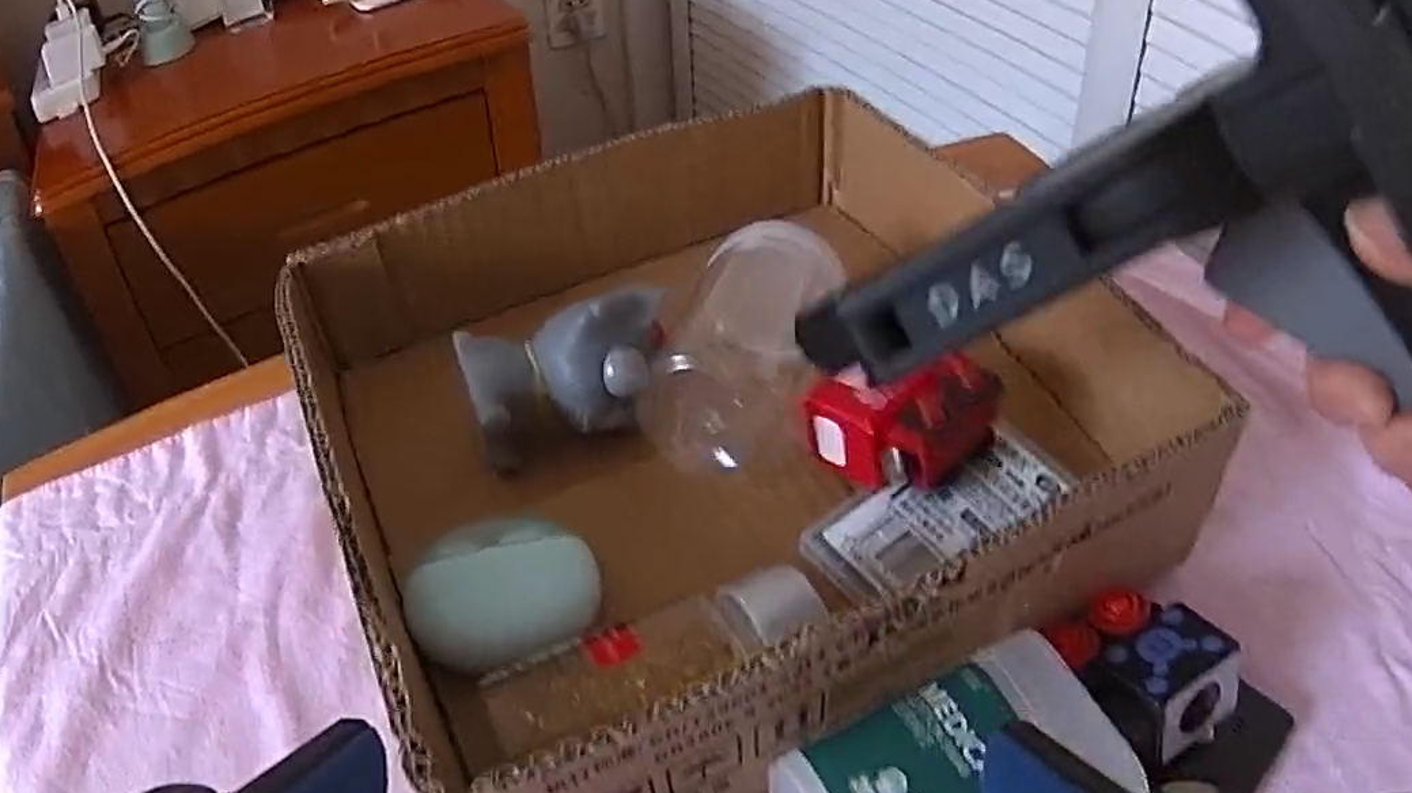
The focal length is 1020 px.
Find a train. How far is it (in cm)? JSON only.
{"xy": [903, 424], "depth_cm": 30.3}
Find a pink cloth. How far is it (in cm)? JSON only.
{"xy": [155, 642], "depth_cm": 33.1}
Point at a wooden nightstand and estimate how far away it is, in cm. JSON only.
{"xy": [291, 125], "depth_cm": 80.0}
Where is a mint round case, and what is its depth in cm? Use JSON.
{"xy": [502, 595], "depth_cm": 29.1}
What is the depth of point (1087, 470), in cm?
33.9
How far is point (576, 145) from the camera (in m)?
1.417
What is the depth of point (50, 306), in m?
0.756
